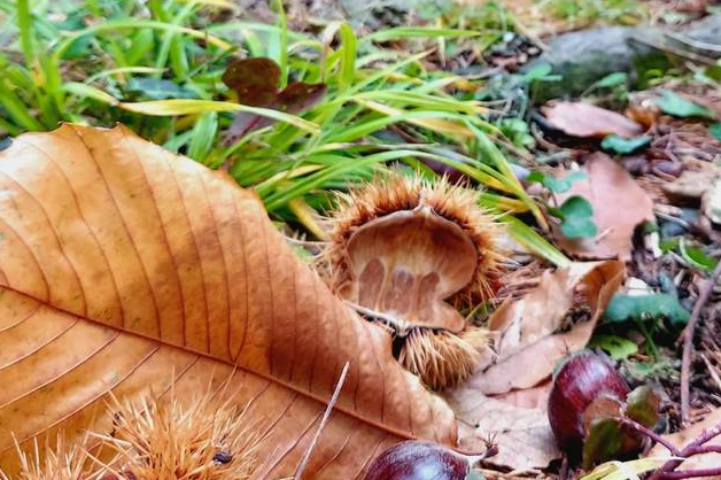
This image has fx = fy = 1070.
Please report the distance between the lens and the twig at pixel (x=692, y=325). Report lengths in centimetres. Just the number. 32.9
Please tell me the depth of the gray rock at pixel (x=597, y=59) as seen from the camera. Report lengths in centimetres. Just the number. 49.1
